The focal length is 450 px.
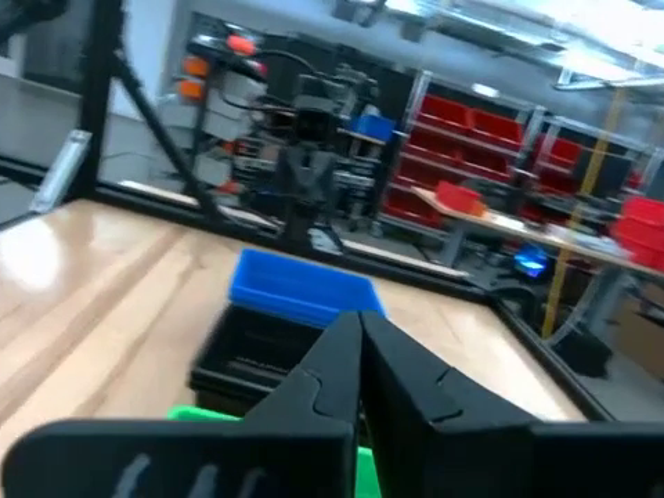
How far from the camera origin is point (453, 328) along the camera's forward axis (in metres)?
0.644

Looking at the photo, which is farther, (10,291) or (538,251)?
(538,251)

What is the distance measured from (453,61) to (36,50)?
3.460 metres

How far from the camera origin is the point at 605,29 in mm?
3779

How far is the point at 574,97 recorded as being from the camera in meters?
4.144

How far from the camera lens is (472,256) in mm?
4317

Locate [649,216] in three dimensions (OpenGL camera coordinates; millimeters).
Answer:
(1664, 170, -2430)

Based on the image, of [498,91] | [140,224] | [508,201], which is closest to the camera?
[140,224]

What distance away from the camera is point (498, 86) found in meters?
4.117

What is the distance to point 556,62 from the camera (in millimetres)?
4045

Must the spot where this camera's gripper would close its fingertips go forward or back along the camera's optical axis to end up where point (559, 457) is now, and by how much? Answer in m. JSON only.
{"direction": "back", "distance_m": 0.074}

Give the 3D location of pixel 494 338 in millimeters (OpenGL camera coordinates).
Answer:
(233, -129, -657)

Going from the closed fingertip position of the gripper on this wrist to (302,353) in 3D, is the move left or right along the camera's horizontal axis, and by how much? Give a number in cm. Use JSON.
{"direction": "left", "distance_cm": 3.0}

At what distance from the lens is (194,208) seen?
761 millimetres

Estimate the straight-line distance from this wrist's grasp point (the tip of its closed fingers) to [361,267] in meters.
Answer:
0.648

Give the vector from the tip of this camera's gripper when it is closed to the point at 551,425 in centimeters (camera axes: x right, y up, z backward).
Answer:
(1.3, 0.5, 7.4)

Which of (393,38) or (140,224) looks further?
(393,38)

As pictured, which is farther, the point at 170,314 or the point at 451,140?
the point at 451,140

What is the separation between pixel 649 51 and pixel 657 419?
9.838ft

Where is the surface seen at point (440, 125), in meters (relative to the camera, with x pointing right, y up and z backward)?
(0.920, 1.056, -3.875)

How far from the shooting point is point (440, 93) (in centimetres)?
390.5

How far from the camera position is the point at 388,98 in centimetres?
383.4

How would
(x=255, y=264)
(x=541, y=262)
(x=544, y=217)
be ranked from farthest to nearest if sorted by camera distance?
1. (x=541, y=262)
2. (x=544, y=217)
3. (x=255, y=264)

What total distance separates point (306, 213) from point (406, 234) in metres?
3.559

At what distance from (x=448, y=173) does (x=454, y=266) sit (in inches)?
49.90

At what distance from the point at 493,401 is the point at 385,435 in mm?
24

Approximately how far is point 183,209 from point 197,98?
1.619 m
